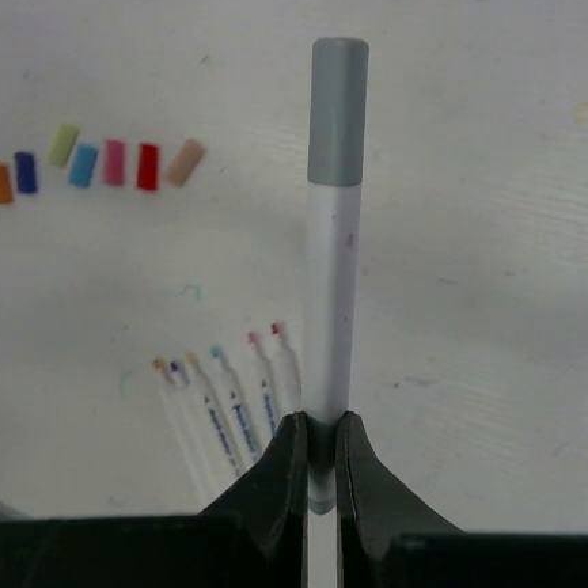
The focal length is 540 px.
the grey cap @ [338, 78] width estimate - 0.011 m
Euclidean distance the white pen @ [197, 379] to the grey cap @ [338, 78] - 0.280 m
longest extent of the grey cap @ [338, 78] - 0.030 m
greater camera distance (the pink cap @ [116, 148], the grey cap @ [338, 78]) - the pink cap
